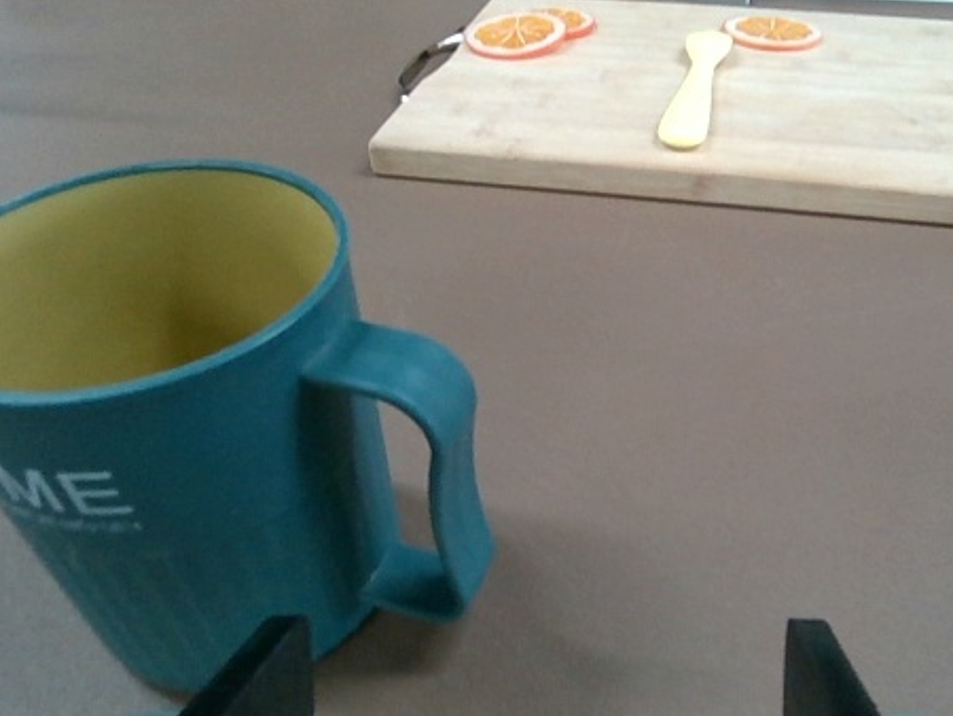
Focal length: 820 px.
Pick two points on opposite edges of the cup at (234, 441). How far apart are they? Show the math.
Physical span ≈ 12.2 cm
Endpoints: (44, 192), (368, 616)
Span in the image = sqrt((368 - 44)^2 + (616 - 192)^2) = 534 px
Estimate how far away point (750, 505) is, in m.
0.24
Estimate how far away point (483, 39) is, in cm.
47.5
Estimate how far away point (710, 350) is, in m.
0.29
